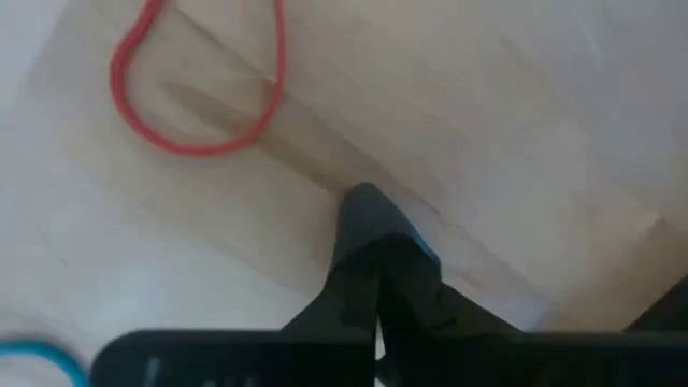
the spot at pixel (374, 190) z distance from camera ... 9.8 cm
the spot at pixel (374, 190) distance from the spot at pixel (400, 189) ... 0.7 cm
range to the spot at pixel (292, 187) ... 9.4 cm
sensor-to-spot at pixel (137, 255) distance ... 9.6 cm
